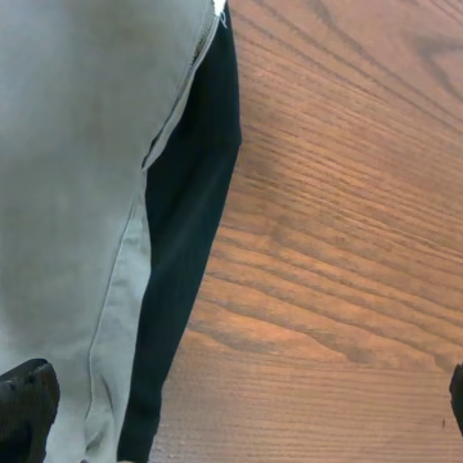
- If I'm the end effector, what's the offset to the grey fabric at (12, 97) from my fingertips, in meters?
- 0.109m left, 0.045m up and 0.121m forward
